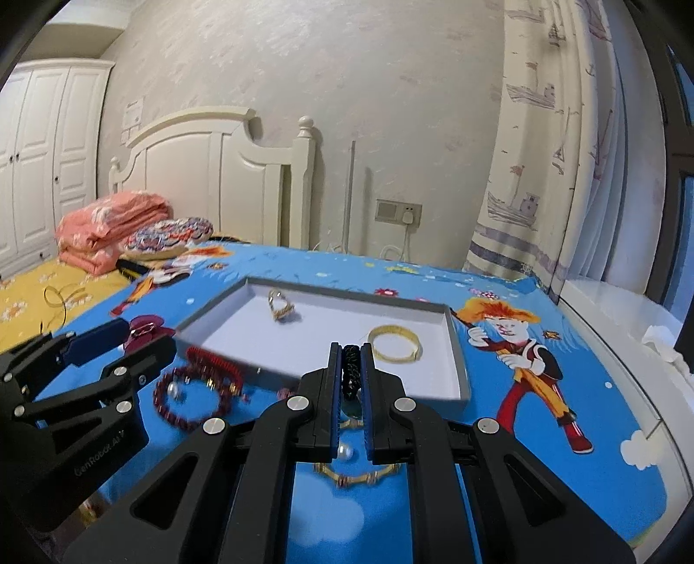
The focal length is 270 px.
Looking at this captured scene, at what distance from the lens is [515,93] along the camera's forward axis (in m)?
0.53

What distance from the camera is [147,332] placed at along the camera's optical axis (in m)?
0.14

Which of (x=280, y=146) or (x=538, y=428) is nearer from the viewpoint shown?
(x=538, y=428)

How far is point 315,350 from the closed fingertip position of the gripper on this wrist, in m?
0.17

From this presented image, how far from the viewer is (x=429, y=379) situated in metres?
0.25

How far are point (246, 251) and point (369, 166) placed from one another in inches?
24.84

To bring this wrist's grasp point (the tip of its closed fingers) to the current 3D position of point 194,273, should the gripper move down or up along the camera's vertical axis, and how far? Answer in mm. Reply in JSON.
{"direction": "up", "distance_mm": 62}

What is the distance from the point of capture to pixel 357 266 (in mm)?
539

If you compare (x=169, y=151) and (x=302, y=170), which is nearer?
(x=302, y=170)

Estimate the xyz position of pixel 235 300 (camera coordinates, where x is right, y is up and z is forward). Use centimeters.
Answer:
(-15.8, -1.9, 34.9)

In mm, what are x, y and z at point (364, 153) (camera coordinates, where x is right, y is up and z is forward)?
(58, 513, 941)

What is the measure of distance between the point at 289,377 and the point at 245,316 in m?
0.16

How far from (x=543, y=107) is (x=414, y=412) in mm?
865

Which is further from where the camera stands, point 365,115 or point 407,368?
point 365,115

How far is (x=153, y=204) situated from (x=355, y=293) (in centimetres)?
129.2

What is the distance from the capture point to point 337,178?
100.0 centimetres

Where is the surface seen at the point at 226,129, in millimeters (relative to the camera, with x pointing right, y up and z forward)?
(-549, 702, 955)

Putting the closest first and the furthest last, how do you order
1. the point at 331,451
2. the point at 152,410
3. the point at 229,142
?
the point at 331,451 → the point at 152,410 → the point at 229,142

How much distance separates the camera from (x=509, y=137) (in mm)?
585

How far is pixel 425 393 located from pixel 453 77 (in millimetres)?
1092

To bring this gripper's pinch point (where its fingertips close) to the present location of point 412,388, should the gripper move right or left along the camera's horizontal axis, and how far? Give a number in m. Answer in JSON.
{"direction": "right", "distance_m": 0.060}

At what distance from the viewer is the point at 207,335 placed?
11.14 inches

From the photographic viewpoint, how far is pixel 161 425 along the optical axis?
0.534ft

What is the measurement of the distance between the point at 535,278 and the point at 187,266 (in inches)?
30.66

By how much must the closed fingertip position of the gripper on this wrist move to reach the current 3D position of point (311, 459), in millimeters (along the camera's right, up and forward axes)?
(-11, -10, -68)

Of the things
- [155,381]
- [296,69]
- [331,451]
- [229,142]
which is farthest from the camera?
[229,142]

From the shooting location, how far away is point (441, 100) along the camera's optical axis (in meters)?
0.79
